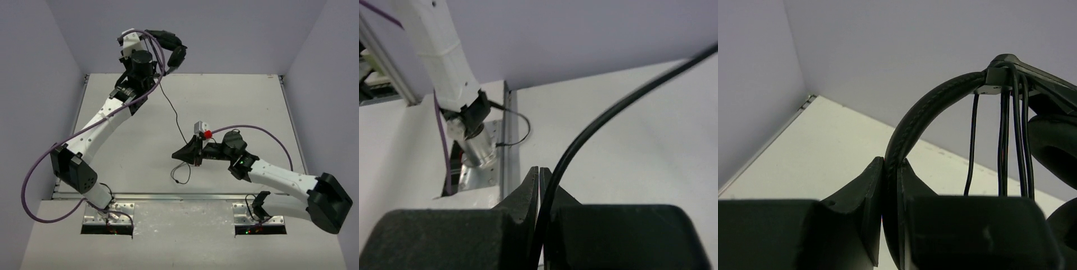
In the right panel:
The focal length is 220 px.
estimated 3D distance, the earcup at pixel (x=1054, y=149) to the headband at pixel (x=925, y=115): 10.4 cm.
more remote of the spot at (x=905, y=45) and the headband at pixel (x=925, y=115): The spot at (x=905, y=45).
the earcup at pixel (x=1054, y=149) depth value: 15.5 cm.
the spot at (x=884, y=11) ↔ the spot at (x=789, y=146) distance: 40.2 cm.
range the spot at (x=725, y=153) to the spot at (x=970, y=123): 57.7 cm.
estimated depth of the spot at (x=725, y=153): 50.2 cm.
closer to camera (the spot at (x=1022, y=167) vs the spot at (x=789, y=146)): The spot at (x=1022, y=167).
